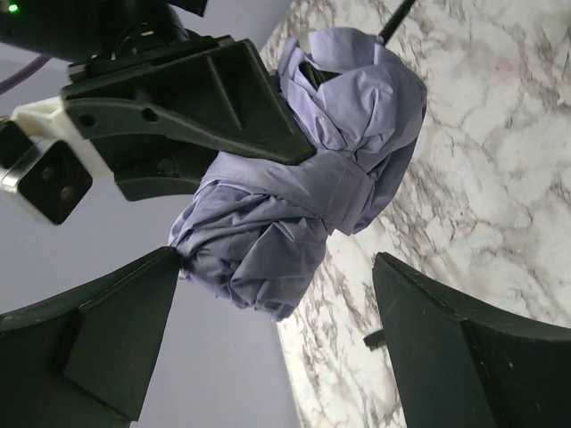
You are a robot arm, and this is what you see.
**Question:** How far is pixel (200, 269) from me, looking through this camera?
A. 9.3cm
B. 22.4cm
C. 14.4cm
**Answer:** C. 14.4cm

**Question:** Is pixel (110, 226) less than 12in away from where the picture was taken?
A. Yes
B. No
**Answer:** B. No

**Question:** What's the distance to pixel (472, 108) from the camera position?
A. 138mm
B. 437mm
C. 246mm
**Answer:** B. 437mm

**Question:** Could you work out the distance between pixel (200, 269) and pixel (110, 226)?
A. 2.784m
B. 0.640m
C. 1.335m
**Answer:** B. 0.640m

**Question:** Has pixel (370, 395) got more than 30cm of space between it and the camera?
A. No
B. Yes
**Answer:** B. Yes

